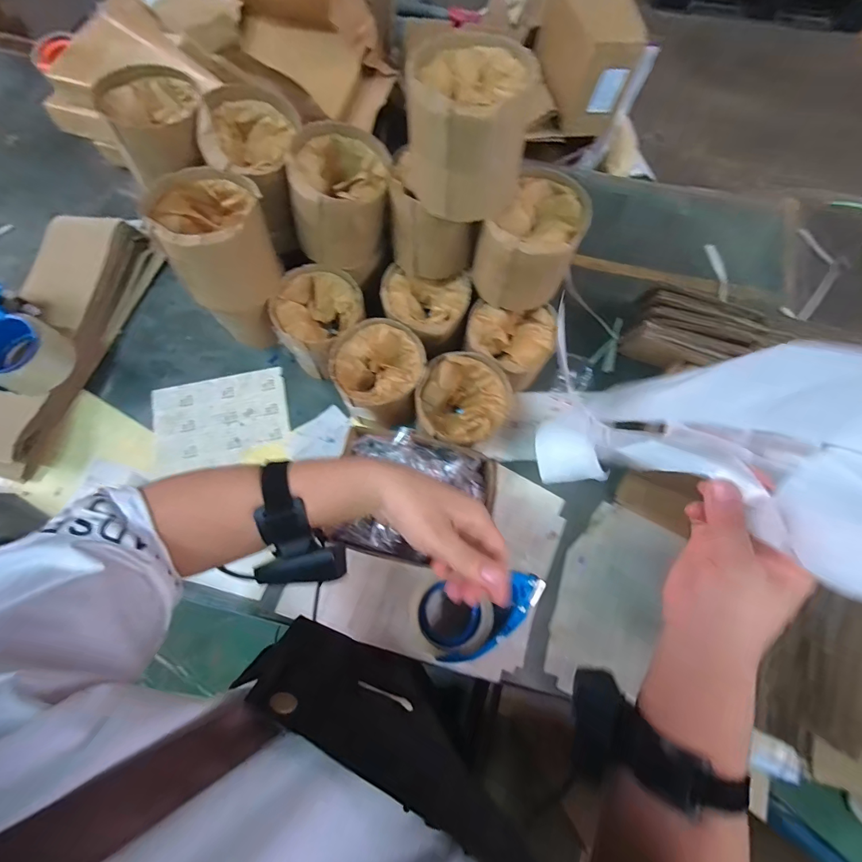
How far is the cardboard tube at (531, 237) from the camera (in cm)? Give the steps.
Endpoints: (559, 170), (495, 308)
Actual size ~ 19.3 cm
Size in the image = sqrt((559 - 495)**2 + (308 - 170)**2) = 152 px
Focal length ~ 400 px
Depth = focal length * actual size / size in the image = 400 * 19.3 / 152 = 50.8 cm
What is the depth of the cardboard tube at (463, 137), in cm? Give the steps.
Endpoints: (471, 31), (471, 222)
Actual size ~ 19.8 cm
Size in the image = 222 - 31 = 191 px
Depth = focal length * actual size / size in the image = 400 * 19.8 / 191 = 41.5 cm
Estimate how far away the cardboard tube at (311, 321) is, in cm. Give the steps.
Endpoints: (349, 275), (296, 361)
Actual size ~ 14.6 cm
Size in the image = sqrt((349 - 296)**2 + (361 - 275)**2) = 101 px
Depth = focal length * actual size / size in the image = 400 * 14.6 / 101 = 57.8 cm
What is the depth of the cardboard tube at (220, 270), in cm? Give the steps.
Endpoints: (163, 177), (275, 345)
Actual size ~ 26.7 cm
Size in the image = sqrt((275 - 163)**2 + (345 - 177)**2) = 202 px
Depth = focal length * actual size / size in the image = 400 * 26.7 / 202 = 52.9 cm
